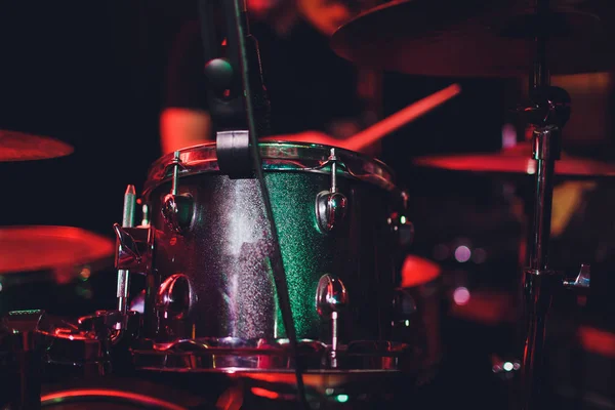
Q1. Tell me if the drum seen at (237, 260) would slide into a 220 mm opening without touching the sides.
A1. no

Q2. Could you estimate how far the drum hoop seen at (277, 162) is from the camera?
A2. around 794 mm

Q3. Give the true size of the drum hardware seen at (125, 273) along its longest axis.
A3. around 134 mm

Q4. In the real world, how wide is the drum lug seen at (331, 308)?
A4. around 32 mm

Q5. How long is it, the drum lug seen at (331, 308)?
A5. around 92 mm

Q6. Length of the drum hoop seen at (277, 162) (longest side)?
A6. around 245 mm

